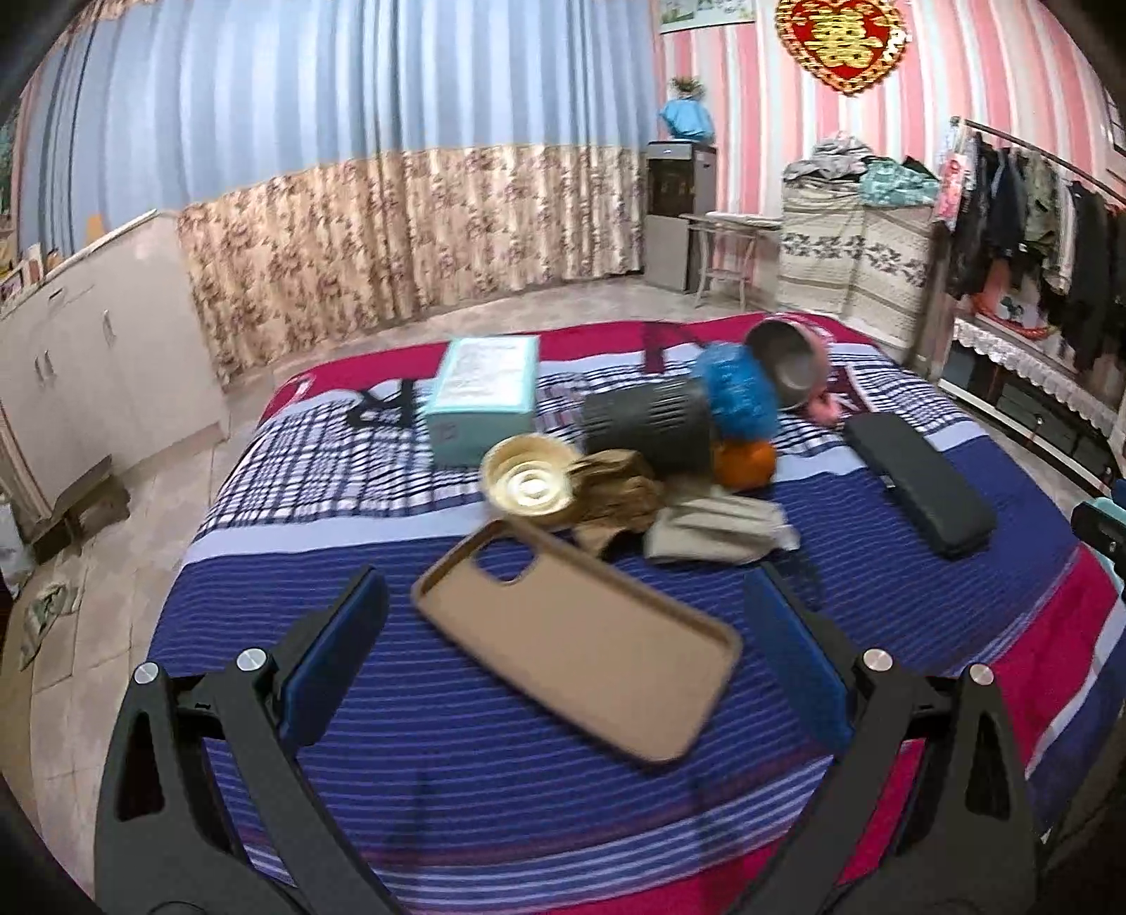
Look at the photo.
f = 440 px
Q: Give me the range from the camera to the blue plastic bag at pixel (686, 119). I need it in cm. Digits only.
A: 207.8
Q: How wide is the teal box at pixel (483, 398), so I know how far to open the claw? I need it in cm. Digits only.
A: 7.2
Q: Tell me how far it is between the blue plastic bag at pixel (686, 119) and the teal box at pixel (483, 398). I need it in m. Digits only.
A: 2.838
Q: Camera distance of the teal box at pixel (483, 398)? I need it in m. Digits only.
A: 0.278
